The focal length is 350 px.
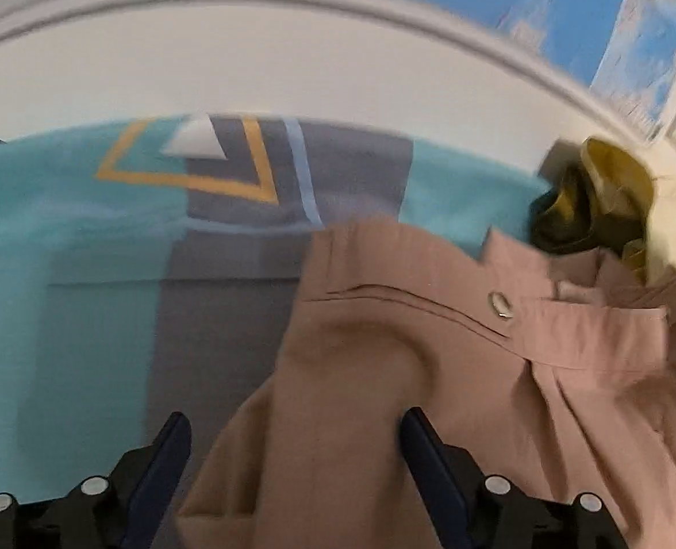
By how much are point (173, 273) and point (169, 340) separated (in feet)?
0.146

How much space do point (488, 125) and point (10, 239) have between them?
39.8 cm

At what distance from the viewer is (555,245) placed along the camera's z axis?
0.325 meters

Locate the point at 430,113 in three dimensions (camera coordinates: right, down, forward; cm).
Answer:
(7.6, -12.9, 25.9)

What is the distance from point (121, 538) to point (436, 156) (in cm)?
30.0

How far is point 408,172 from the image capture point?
271 mm

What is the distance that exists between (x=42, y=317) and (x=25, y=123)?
16.4cm

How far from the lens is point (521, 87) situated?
243mm

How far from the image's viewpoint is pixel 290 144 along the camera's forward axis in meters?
0.242

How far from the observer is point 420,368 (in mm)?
129

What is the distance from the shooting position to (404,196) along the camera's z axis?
0.280 meters

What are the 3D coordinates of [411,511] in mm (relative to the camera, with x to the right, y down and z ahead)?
(26, 74, 95)

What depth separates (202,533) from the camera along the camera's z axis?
0.090 metres

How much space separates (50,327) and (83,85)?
172 mm

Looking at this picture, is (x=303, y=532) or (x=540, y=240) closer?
(x=303, y=532)

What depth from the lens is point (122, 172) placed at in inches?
8.75

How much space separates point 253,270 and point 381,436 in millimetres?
129

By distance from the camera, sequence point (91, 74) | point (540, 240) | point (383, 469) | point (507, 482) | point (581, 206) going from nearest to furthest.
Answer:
point (507, 482) → point (383, 469) → point (91, 74) → point (581, 206) → point (540, 240)

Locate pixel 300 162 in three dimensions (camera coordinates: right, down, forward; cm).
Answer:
(-2.5, -8.2, 25.2)

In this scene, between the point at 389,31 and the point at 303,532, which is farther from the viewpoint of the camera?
the point at 389,31

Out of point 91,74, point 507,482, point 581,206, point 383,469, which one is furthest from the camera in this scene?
point 581,206

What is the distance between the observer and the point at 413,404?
4.71 inches

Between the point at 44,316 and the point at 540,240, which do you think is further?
the point at 540,240
